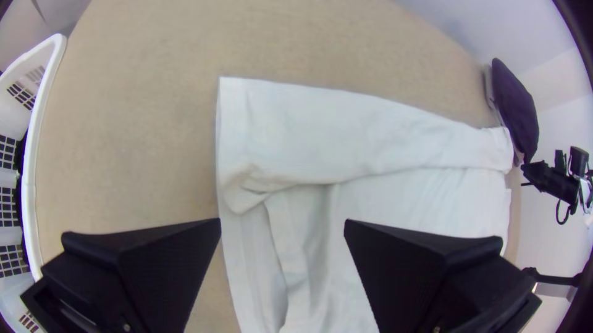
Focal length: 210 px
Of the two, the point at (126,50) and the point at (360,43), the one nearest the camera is the point at (126,50).
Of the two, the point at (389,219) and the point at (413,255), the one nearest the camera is the point at (413,255).
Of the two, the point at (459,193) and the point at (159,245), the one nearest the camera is the point at (159,245).
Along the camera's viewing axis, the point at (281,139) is 17 centimetres out.
